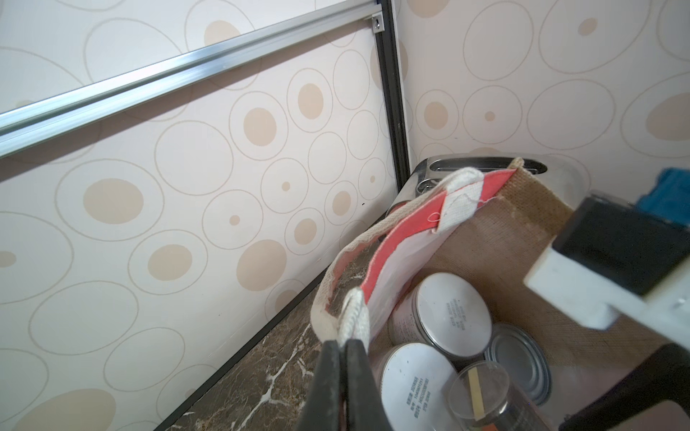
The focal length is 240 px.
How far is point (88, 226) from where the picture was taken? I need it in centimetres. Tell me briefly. Relative to the camera, point (88, 226) sits at a depth of 30.6 cm.
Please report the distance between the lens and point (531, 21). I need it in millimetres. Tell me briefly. The estimated depth of point (531, 21) from the camera is 354 mm.
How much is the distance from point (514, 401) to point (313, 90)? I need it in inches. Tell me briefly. From point (514, 401) to point (313, 90) it is 19.1 in.
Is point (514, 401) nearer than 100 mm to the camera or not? no
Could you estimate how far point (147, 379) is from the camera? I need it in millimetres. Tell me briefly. Point (147, 379) is at a depth of 400 mm.
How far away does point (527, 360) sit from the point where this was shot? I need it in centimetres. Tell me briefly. Point (527, 360) has a depth from the camera of 24.6 cm.
